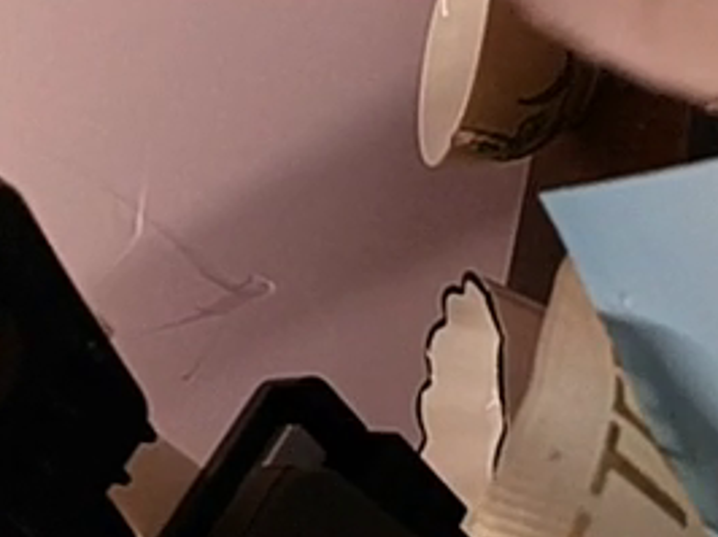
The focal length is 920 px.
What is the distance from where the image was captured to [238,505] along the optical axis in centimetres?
15.2

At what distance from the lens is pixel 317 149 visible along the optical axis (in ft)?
1.75

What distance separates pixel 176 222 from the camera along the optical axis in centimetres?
53.7

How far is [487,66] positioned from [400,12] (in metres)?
0.17

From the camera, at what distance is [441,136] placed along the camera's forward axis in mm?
444

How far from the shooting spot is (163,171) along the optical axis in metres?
0.53

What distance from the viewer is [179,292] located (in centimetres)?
54.8

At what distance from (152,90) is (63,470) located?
0.42 metres

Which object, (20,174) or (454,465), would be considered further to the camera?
(20,174)

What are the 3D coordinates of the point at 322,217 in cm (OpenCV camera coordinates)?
(-2.2, -3.0, 54.3)

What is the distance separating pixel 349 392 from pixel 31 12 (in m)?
0.30

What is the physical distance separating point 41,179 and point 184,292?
0.11 metres

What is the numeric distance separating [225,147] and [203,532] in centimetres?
39.4

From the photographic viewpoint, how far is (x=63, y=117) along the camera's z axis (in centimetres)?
51.4

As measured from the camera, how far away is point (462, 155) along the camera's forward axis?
0.40 meters

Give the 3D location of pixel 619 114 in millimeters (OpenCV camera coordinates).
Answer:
(108, -66, 371)

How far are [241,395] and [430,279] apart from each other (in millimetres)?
138

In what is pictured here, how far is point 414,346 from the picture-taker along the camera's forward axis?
569mm

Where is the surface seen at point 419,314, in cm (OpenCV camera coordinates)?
(3.8, 2.8, 56.4)

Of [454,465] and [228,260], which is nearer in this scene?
[454,465]
